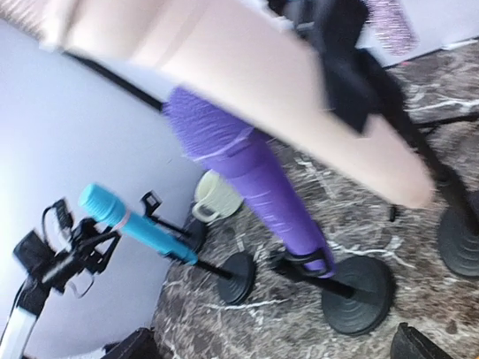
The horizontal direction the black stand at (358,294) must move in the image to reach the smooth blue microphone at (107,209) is left.
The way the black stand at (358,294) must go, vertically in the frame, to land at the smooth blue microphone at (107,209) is up.
